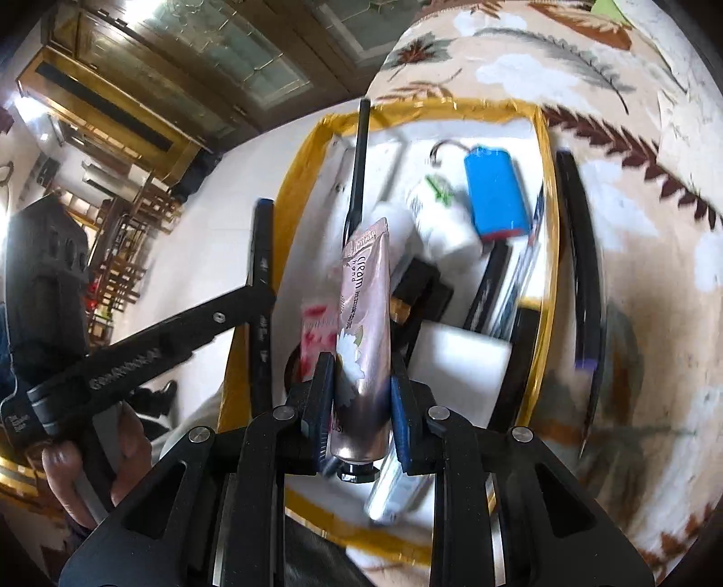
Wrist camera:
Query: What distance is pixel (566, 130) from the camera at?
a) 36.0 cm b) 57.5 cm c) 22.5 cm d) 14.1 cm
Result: d
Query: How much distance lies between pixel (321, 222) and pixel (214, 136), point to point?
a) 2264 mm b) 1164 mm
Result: a
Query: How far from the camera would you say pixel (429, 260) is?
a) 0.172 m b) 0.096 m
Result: a
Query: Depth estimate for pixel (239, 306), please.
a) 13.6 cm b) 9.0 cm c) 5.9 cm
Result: a
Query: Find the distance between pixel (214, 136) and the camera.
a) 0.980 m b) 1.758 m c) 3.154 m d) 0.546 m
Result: b
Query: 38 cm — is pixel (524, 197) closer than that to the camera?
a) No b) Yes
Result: b
